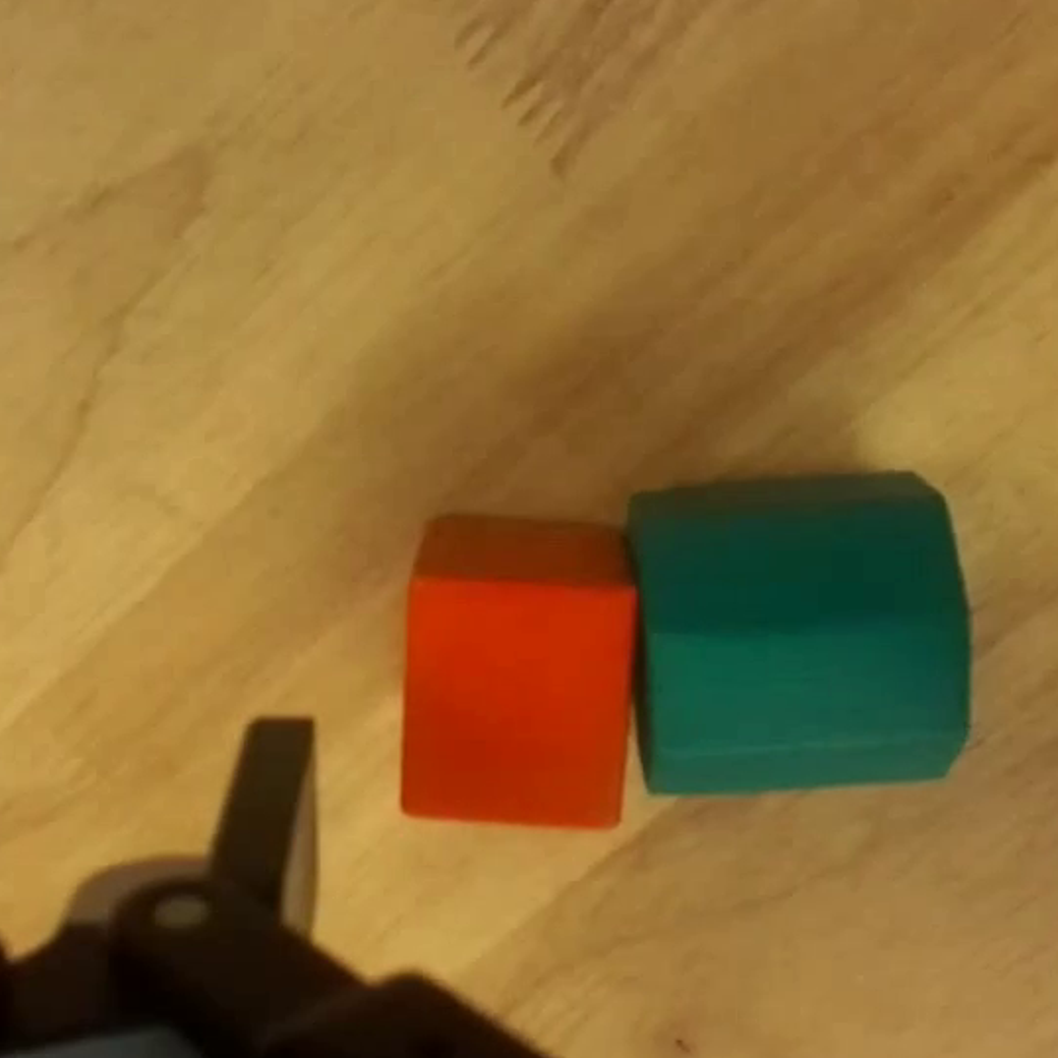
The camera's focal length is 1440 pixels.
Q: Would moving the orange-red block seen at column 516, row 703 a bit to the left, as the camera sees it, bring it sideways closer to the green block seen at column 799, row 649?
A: no
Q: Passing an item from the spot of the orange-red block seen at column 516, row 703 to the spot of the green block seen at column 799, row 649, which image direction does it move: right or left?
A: right
